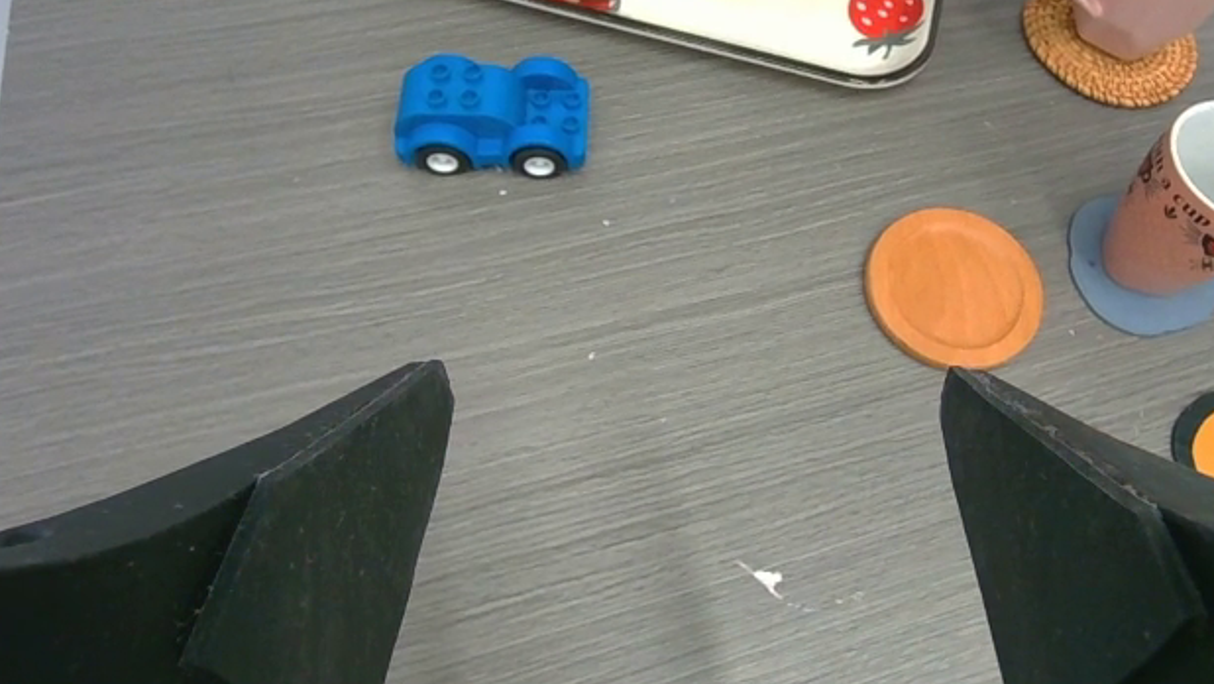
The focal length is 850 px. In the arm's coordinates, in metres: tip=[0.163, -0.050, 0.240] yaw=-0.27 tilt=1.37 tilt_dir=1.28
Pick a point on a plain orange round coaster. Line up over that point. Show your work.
Plain orange round coaster: at (955, 287)
Spot straight below the gripper: (658, 588)
Gap right in the picture ≈ 0.144 m
Gap up in the picture ≈ 0.143 m
Picture right, in the arm's axes = (cos(yaw), sin(yaw)) = (cos(-0.27), sin(-0.27)) = (0.964, -0.267)
Picture up, in the arm's axes = (-sin(yaw), cos(yaw)) = (0.267, 0.964)
Move = gap right × picture right + gap up × picture up = 0.144 × (0.964, -0.267) + 0.143 × (0.267, 0.964) = (0.177, 0.099) m
Goal = tip + move = (0.163, -0.050) + (0.177, 0.099) = (0.340, 0.049) m
Distance to move = √(0.177² + 0.099²) = 0.203 m
Already lined up (within 0.02 m)? 0.203 ≥ 0.02, so no
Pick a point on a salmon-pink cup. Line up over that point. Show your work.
Salmon-pink cup: at (1185, 223)
Spot straight below the gripper: (658, 588)
Gap right in the picture ≈ 0.225 m
Gap up in the picture ≈ 0.141 m
Picture right, in the arm's axes = (cos(yaw), sin(yaw)) = (cos(-0.27), sin(-0.27)) = (0.964, -0.267)
Picture up, in the arm's axes = (-sin(yaw), cos(yaw)) = (0.267, 0.964)
Move = gap right × picture right + gap up × picture up = 0.225 × (0.964, -0.267) + 0.141 × (0.267, 0.964) = (0.255, 0.076) m
Goal = tip + move = (0.163, -0.050) + (0.255, 0.076) = (0.418, 0.026) m
Distance to move = √(0.255² + 0.076²) = 0.266 m
Already lined up (within 0.02 m)? 0.266 ≥ 0.02, so no
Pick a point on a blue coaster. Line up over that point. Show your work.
Blue coaster: at (1140, 313)
Spot straight below the gripper: (658, 588)
Gap right in the picture ≈ 0.241 m
Gap up in the picture ≈ 0.133 m
Picture right, in the arm's axes = (cos(yaw), sin(yaw)) = (cos(-0.27), sin(-0.27)) = (0.964, -0.267)
Picture up, in the arm's axes = (-sin(yaw), cos(yaw)) = (0.267, 0.964)
Move = gap right × picture right + gap up × picture up = 0.241 × (0.964, -0.267) + 0.133 × (0.267, 0.964) = (0.268, 0.064) m
Goal = tip + move = (0.163, -0.050) + (0.268, 0.064) = (0.431, 0.014) m
Distance to move = √(0.268² + 0.064²) = 0.276 m
Already lined up (within 0.02 m)? 0.276 ≥ 0.02, so no
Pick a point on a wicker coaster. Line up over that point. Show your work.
Wicker coaster: at (1134, 85)
Spot straight below the gripper: (658, 588)
Gap right in the picture ≈ 0.272 m
Gap up in the picture ≈ 0.280 m
Picture right, in the arm's axes = (cos(yaw), sin(yaw)) = (cos(-0.27), sin(-0.27)) = (0.964, -0.267)
Picture up, in the arm's axes = (-sin(yaw), cos(yaw)) = (0.267, 0.964)
Move = gap right × picture right + gap up × picture up = 0.272 × (0.964, -0.267) + 0.280 × (0.267, 0.964) = (0.337, 0.197) m
Goal = tip + move = (0.163, -0.050) + (0.337, 0.197) = (0.500, 0.147) m
Distance to move = √(0.337² + 0.197²) = 0.390 m
Already lined up (within 0.02 m)? 0.390 ≥ 0.02, so no
